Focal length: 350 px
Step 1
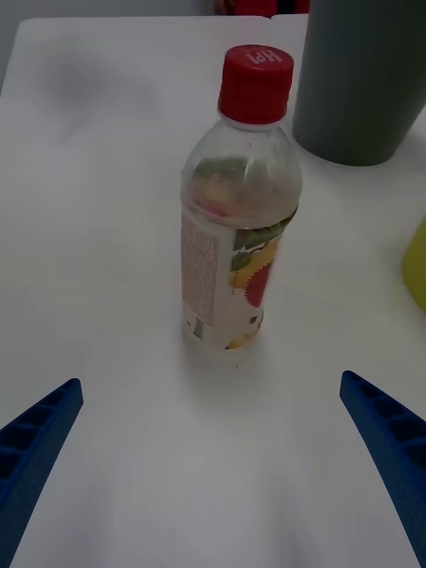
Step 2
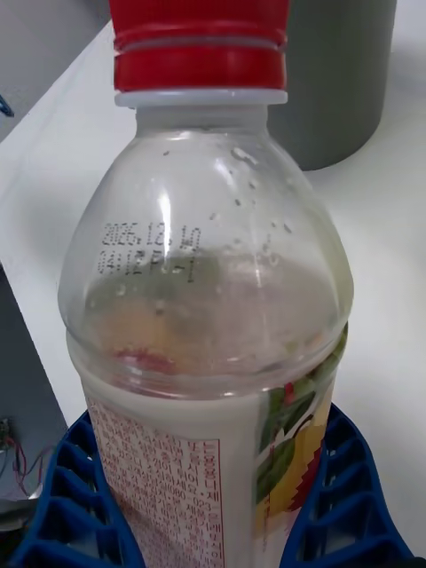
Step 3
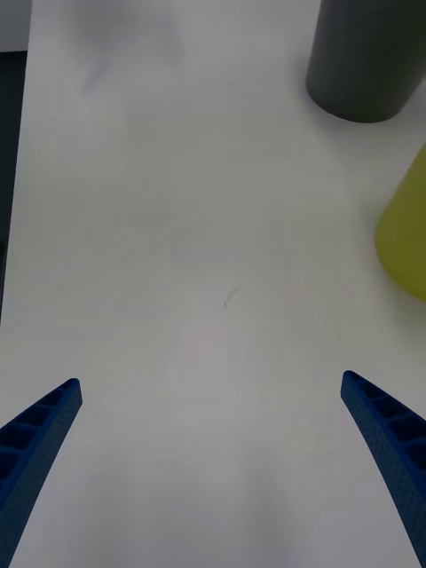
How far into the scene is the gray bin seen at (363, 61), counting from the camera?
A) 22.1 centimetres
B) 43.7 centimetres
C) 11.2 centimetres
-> B)
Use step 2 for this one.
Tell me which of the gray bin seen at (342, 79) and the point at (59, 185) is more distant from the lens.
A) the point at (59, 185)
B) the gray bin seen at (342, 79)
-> A)
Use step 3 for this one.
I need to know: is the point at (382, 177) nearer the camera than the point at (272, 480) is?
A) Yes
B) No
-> B)
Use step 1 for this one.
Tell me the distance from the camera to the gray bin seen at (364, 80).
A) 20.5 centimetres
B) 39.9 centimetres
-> B)
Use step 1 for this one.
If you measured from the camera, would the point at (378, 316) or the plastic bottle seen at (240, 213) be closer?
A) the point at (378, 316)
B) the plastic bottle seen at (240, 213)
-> B)
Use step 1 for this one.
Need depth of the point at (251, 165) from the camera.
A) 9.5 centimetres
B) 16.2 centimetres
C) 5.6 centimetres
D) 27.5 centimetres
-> B)
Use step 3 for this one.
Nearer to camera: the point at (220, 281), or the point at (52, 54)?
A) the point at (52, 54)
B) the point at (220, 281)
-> B)
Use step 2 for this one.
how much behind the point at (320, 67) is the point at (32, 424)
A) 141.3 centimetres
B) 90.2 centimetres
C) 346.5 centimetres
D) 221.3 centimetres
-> A)
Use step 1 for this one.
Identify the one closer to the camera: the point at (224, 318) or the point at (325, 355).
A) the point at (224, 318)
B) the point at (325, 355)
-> A)
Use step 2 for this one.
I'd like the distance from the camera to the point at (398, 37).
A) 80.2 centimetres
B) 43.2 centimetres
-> B)
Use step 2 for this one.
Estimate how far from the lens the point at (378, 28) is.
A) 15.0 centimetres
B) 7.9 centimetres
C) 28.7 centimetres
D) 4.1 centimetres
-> C)
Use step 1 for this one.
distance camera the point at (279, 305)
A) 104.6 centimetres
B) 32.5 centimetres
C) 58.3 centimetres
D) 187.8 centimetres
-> B)
